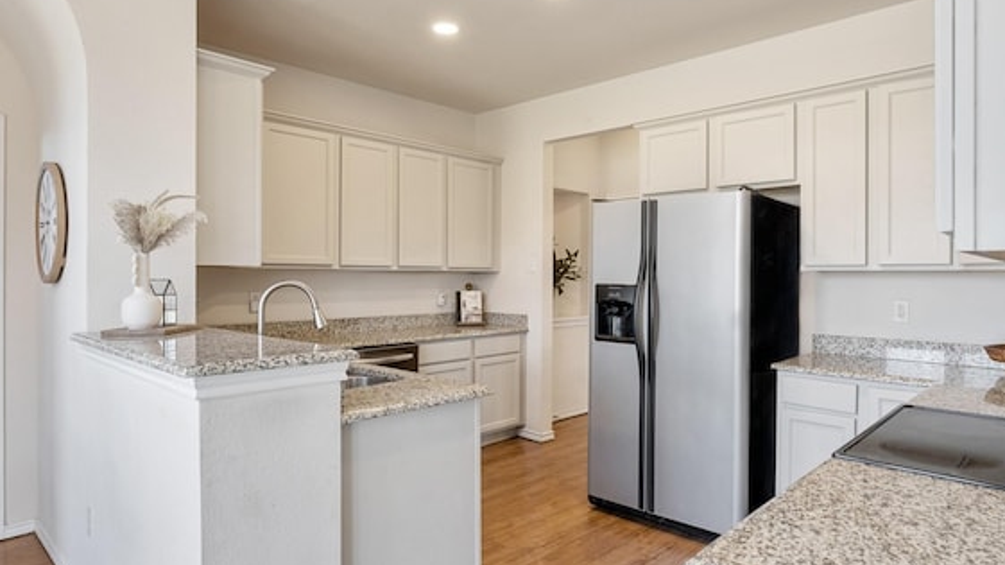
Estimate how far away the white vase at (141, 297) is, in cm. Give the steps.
Edge pixels: (141, 252), (141, 330)
Physical size ≈ 26.4 cm
Apparent size = 330 − 252 = 78 px
Focal length ≈ 620 px
Distance from the camera = focal length × physical size ÷ apparent size = 620 × 26.4 ÷ 78 = 209.8 cm
